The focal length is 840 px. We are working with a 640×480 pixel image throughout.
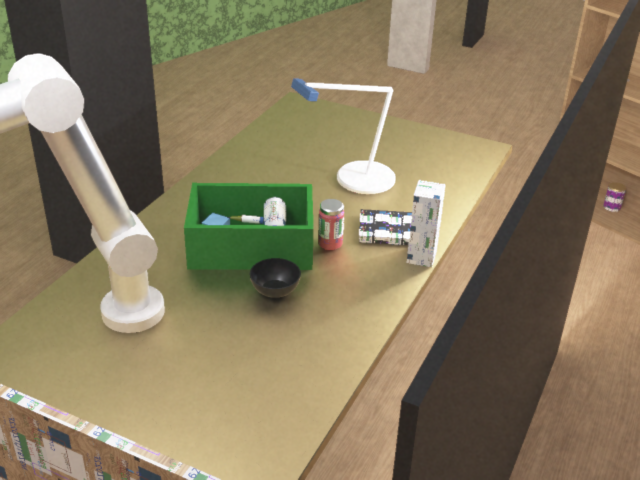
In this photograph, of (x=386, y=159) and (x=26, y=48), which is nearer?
(x=386, y=159)

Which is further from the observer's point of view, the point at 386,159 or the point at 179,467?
the point at 386,159

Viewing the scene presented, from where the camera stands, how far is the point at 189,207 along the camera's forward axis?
201.3 cm

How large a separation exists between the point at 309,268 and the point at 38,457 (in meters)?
0.86

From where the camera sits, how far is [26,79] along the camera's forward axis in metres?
1.45

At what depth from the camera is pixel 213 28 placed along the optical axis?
195.44 inches

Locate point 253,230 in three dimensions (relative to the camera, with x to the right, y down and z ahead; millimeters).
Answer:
(-154, -22, 1951)

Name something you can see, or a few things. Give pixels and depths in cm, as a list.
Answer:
- box (425, 223): 197.7 cm
- bowl (275, 277): 198.0 cm

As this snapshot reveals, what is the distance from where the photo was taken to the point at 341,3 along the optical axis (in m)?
5.61

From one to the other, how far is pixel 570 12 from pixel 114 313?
4721 mm

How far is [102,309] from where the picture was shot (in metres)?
1.83

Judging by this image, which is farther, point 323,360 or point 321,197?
point 321,197

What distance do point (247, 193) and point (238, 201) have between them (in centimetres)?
3.3

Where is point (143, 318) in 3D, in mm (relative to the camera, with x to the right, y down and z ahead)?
(-379, 169, 1809)

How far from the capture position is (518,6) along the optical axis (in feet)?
18.85

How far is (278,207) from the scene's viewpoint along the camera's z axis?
2064mm

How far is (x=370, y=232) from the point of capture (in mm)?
2123

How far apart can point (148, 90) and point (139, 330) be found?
60.93 inches
